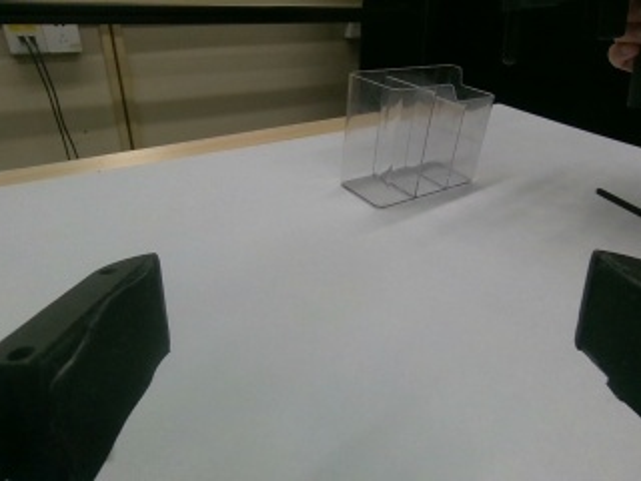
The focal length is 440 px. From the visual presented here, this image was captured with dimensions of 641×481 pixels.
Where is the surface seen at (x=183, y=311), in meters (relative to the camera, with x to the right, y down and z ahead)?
(-0.079, 0.041, 0.251)

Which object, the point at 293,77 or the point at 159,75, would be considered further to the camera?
the point at 293,77

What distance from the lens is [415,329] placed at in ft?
0.814

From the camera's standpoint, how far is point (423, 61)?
1366 mm

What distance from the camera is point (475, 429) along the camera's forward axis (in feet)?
0.641

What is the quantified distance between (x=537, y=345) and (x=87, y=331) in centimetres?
24.2

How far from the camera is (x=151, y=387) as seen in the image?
20.5cm

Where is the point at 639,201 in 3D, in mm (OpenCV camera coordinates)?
(311, -38, 413)

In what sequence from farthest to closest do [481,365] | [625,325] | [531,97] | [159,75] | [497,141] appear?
[159,75]
[531,97]
[497,141]
[481,365]
[625,325]

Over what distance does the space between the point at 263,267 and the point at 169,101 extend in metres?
1.358

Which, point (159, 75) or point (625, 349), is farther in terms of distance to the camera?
point (159, 75)

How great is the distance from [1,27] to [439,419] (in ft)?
4.653

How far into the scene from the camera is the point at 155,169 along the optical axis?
0.411 meters

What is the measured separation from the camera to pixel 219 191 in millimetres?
380

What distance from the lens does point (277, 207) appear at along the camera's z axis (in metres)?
0.361

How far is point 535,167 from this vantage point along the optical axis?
1.548 feet

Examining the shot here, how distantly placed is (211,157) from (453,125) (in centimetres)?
23.6
